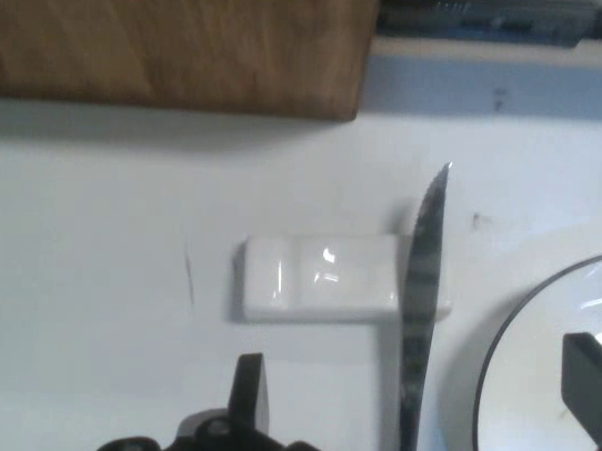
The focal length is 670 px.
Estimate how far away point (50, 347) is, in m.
0.34
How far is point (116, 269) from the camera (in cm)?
35.6
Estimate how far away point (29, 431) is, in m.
0.33
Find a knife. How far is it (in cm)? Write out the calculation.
Pixel: (418, 319)
Opposite edges: (402, 316), (436, 319)
Apparent span = sqrt((436 - 402)^2 + (319 - 316)^2) = 34 px
Actual span: about 1.7 cm
Depth = focal length * actual span / apparent span = 670 * 1.7 / 34 = 33.5 cm
